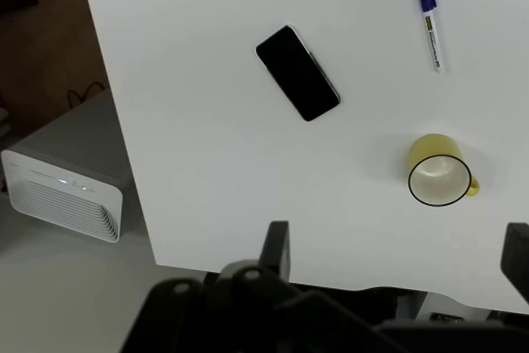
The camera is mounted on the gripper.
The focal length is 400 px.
[request] Quick one: is the yellow cup under 3 inches wide?
[reply] no
[request] How far off is the yellow cup from whoever took this picture?
[reply] 27.1 inches
